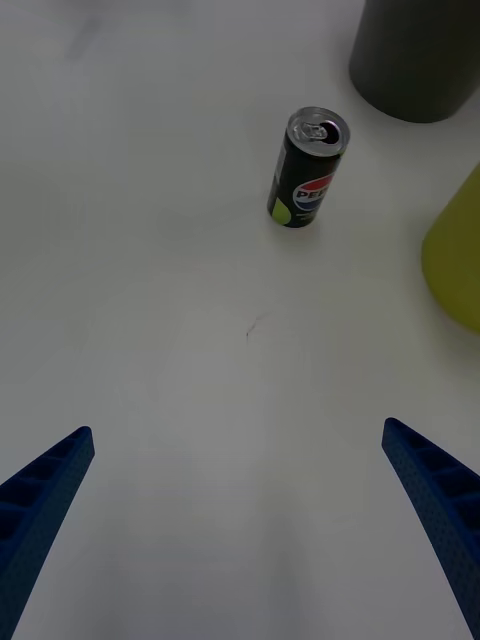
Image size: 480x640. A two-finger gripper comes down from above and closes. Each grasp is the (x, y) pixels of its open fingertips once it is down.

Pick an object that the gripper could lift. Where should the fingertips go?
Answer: [[268, 142], [347, 174]]

